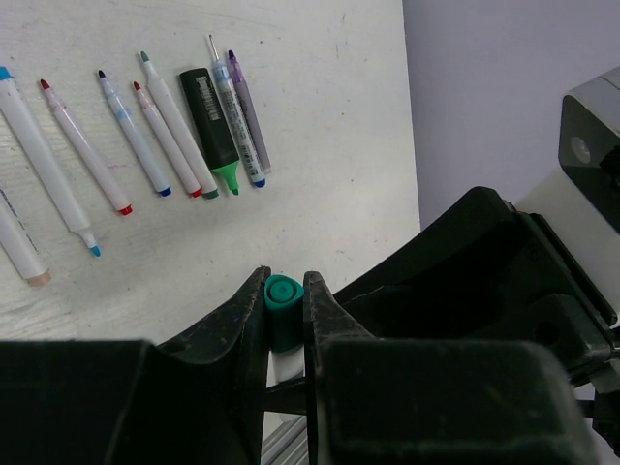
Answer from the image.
Question: I'd like the distance from the camera to the spot at (391, 164). I need it in centimetres. Leave out the unit.
Answer: 54.2

Question: I'd like the distance from the camera to the spot at (311, 151). I need it in centimetres. Leave out the unit.
Answer: 40.3

Question: I'd like the distance from the camera to the spot at (86, 77). I need it in centimetres. Leave out the unit.
Answer: 23.2

Question: I'd like the distance from the camera to the spot at (560, 33). I need it in centimetres. Leave out the unit.
Answer: 49.9

Question: I'd like the distance from the camera to the spot at (214, 219). I need it in centimetres. Leave out the unit.
Answer: 31.2

Question: I'd like the distance from the camera to the spot at (205, 71). I need it in centimetres. Leave out the unit.
Answer: 28.5

